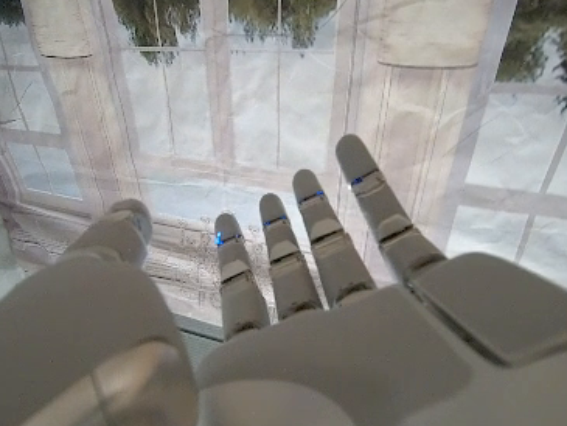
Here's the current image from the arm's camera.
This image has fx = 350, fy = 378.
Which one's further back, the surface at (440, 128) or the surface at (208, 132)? The surface at (208, 132).
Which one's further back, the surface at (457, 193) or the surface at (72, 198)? The surface at (72, 198).
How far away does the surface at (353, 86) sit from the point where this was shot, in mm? Approximately 482mm.
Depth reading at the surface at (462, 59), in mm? Approximately 438mm.
